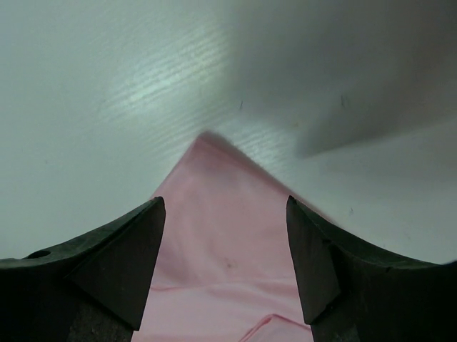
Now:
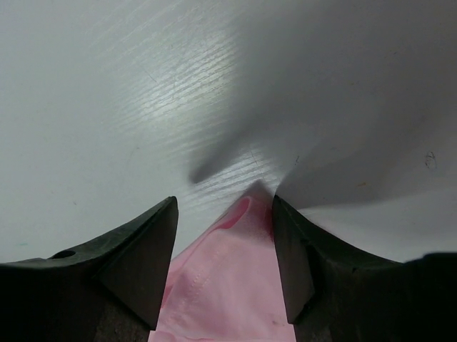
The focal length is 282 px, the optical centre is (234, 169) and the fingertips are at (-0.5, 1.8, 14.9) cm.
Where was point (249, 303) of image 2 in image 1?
[206, 249]
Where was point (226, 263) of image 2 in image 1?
[183, 211]
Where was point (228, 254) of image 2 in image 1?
[185, 201]
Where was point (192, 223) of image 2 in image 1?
[152, 170]
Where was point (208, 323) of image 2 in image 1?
[170, 270]
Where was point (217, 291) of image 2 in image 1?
[176, 238]
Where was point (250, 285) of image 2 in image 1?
[206, 230]
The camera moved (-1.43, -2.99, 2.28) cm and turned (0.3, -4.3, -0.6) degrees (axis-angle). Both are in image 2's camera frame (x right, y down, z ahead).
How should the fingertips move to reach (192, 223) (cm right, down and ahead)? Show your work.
Same point in image 1: (152, 170)
Lens distortion: small
Without the rotation = (152, 170) rotated by (-0.3, 4.3, 0.6) degrees = (174, 171)
Disparity in y = 171 - 223 = -52 px
Pixels from centre = 171 - 169 = 2 px
Depth = (focal length · move down - pixels from centre · move ahead) / disparity = (282 · (-2.99) - 2 · 2.28) / (-52) = (-843.18 - 4.56) / (-52) = -847.74 / (-52) = 16.3 cm
Right of the camera = (x - centre x) · depth / focal length = (192 - 234) · 16.3 / 282 = -2.4 cm
Down from the camera = (y - centre y) · depth / focal length = (223 - 169) · 16.3 / 282 = 3.1 cm
From the fingertips = (right, down, depth) - fingertips = (-2.4, 3.1, 16.3) - (-0.5, 1.8, 14.9) = (-1.9, 1.3, 1.4) cm
Between the fingers? no
